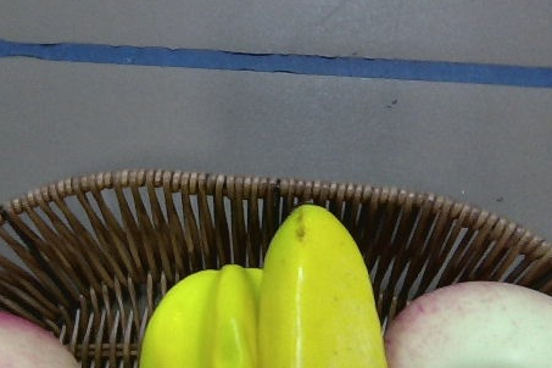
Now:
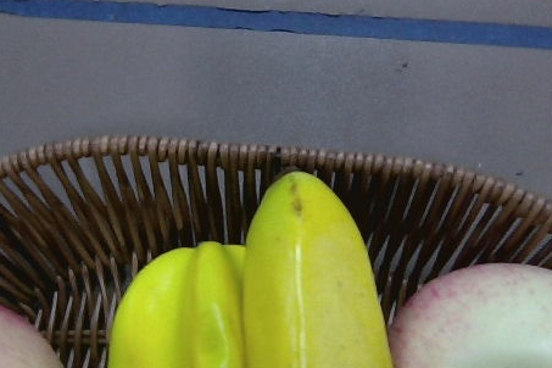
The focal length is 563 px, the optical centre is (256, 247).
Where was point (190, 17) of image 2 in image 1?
[200, 60]
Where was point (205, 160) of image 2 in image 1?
[213, 190]
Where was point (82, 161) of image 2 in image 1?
[104, 192]
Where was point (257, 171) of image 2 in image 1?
[260, 200]
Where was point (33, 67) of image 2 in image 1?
[58, 106]
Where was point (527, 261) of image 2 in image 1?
[503, 279]
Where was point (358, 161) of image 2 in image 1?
[349, 191]
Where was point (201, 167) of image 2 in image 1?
[210, 197]
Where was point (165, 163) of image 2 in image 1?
[177, 194]
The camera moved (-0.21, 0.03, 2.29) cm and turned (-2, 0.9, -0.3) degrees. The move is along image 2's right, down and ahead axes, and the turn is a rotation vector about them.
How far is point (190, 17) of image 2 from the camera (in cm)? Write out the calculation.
In image 1: (200, 60)
Lens distortion: small
With the camera's turn undone = (200, 60) rotated by (2, -0.9, 0.3) degrees = (191, 37)
Parallax in y = 37 - 17 = 20 px
Pixels from centre = 37 - 247 = -210 px
Depth = (focal length * move down - pixels from centre * move ahead) / parallax = (563 * 0.03 - (-210) * 2.29) / 20 = (16.89 - (-480.9)) / 20 = 497.79 / 20 = 24.9 cm
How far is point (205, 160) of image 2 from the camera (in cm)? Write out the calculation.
In image 1: (213, 190)
Lens distortion: small
With the camera's turn undone = (213, 190) rotated by (2, -0.9, 0.3) degrees = (204, 170)
Parallax in y = 170 - 160 = 10 px
Pixels from centre = 170 - 247 = -77 px
Depth = (focal length * move down - pixels from centre * move ahead) / parallax = (563 * 0.03 - (-77) * 2.29) / 10 = (16.89 - (-176.33)) / 10 = 193.22 / 10 = 19.3 cm
